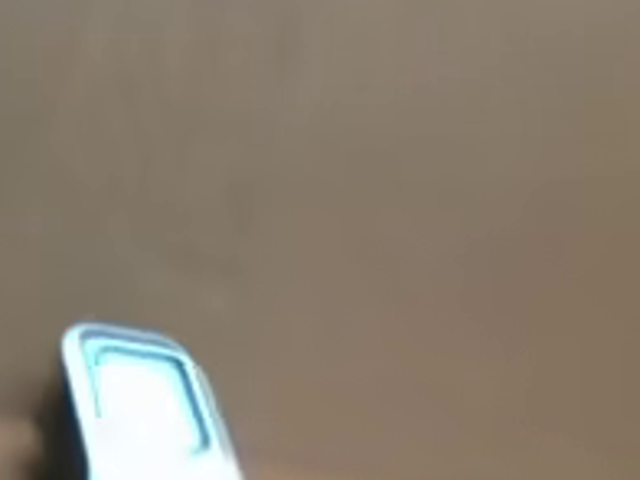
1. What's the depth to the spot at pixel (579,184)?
807 mm
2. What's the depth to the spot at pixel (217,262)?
713 mm
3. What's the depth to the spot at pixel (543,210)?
803 mm
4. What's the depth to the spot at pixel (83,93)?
634 mm
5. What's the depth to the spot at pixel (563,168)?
795 mm
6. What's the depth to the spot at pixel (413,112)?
728 mm
